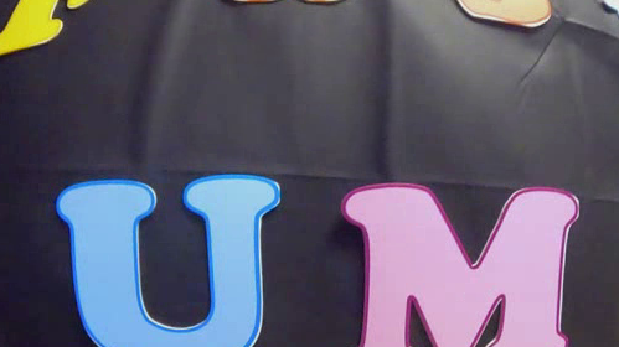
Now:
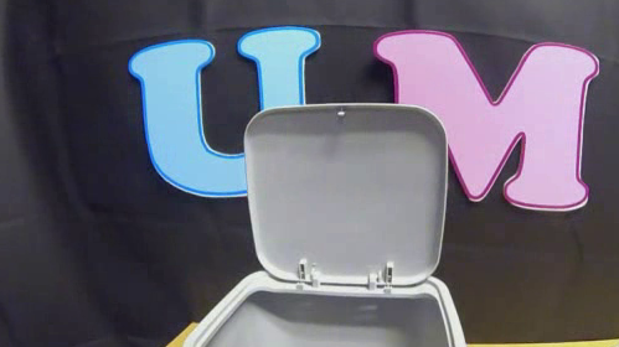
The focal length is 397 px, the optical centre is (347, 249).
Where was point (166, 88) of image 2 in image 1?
[99, 241]
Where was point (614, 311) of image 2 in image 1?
out of view
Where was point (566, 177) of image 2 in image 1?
[546, 332]
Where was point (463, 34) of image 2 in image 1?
[440, 185]
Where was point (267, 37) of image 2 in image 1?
[218, 187]
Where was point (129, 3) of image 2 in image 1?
[62, 118]
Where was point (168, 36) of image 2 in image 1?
[102, 172]
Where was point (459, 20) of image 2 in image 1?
[435, 167]
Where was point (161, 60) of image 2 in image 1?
[94, 202]
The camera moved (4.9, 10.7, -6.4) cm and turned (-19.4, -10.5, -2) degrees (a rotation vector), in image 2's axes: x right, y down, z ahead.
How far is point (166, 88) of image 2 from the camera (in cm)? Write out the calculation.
Same point in image 1: (99, 241)
Lens distortion: too large to triangulate
Estimated depth ≈ 57.3 cm
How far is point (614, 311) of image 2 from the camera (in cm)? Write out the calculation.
Same point in image 1: out of view, so can't triangulate
Estimated depth ≈ 67.4 cm
